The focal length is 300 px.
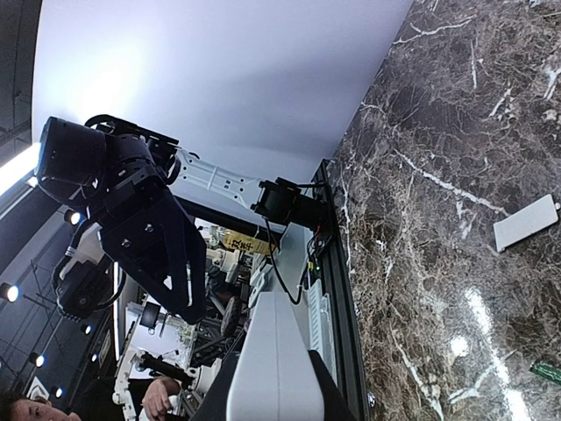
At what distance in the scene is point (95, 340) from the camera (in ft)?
15.86

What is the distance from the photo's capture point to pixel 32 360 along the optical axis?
3.12 m

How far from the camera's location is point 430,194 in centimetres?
31.9

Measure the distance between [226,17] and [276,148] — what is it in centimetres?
35.9

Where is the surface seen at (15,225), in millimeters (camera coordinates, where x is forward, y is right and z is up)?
(2625, -3008, -172)

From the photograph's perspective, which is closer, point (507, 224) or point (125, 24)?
point (507, 224)

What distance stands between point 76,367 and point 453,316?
6.08 m

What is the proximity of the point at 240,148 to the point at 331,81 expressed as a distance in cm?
29.3

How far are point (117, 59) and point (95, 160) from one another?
0.59m

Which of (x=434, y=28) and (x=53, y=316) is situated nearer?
(x=434, y=28)

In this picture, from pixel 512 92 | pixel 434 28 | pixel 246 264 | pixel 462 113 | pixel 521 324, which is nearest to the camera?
pixel 521 324

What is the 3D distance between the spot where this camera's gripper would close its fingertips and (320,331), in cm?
39.7

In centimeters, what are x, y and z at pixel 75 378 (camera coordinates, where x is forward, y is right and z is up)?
(404.2, -354.7, -301.8)

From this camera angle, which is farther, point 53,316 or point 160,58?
point 53,316

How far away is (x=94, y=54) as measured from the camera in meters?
0.64

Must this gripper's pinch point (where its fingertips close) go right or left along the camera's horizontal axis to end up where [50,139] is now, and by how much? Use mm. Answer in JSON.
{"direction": "left", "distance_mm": 189}

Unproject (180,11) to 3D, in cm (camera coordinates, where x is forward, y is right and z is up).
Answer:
(58.6, -22.0, 47.4)

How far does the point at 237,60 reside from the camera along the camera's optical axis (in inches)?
25.61

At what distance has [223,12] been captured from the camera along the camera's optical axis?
0.59 m

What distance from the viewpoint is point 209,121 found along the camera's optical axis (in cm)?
74.2

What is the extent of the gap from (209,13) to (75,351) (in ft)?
19.19

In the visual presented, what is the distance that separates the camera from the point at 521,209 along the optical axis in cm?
18.6

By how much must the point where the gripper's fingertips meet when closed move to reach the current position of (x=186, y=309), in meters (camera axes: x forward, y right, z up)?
(0.111, -0.063, -0.019)

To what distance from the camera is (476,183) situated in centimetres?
24.8

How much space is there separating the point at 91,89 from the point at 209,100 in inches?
14.15

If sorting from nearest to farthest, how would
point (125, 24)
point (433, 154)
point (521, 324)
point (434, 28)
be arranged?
1. point (521, 324)
2. point (433, 154)
3. point (434, 28)
4. point (125, 24)

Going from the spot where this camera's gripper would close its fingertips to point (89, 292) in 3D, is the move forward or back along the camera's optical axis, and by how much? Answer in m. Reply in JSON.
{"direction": "forward", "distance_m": 0.128}
